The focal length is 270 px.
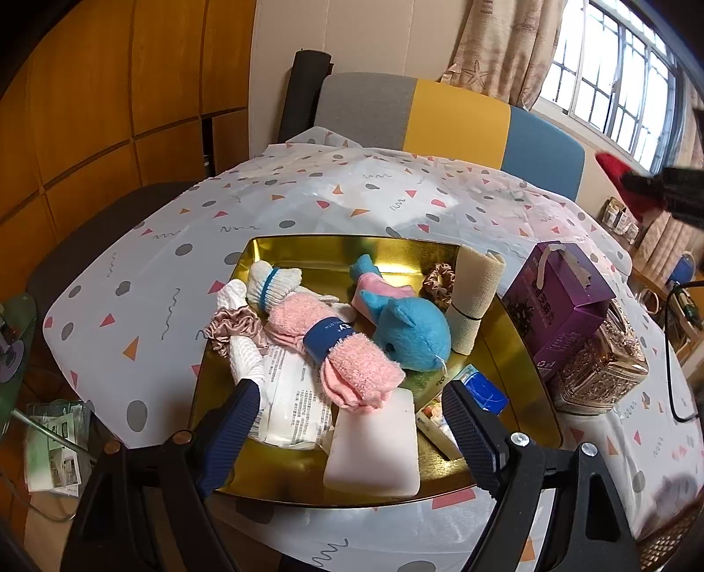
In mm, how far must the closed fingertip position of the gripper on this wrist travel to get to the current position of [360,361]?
51

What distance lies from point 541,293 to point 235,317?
28.0 cm

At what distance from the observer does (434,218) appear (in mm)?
509

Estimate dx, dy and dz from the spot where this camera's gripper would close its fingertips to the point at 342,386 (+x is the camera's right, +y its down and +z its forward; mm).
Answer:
(-5, 19, 47)

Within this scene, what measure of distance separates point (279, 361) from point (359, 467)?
109 mm

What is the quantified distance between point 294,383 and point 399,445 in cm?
9.0

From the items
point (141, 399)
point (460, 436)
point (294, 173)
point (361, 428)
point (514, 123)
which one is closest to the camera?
point (460, 436)

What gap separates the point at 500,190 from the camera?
726 mm

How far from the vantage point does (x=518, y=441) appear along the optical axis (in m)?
0.066

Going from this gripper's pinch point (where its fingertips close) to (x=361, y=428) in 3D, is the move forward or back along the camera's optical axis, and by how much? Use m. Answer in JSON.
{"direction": "forward", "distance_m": 0.039}

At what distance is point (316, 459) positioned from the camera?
184mm

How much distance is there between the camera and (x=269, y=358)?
21.5cm

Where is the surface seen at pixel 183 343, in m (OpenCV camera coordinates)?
(-0.177, 0.039, 0.247)

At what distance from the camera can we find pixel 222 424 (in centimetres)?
7.6

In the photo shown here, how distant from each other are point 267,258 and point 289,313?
0.474 ft

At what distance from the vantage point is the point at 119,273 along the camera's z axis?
1.045 ft

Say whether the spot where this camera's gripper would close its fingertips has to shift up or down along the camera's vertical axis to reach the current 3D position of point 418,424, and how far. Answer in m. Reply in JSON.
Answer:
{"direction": "down", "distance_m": 0.059}

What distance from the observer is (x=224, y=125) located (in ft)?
3.263

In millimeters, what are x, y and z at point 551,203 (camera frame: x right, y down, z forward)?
(645, -331, 636)

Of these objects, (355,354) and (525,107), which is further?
(525,107)

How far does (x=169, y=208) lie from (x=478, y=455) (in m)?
0.676

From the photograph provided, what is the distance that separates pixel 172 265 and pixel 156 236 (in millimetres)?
134

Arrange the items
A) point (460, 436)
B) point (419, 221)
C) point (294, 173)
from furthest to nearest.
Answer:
point (294, 173)
point (419, 221)
point (460, 436)

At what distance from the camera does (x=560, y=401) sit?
21.8 centimetres

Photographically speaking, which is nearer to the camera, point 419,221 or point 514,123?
point 419,221

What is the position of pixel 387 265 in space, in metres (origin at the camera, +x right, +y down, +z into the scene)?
(0.050, -0.056, 0.352)
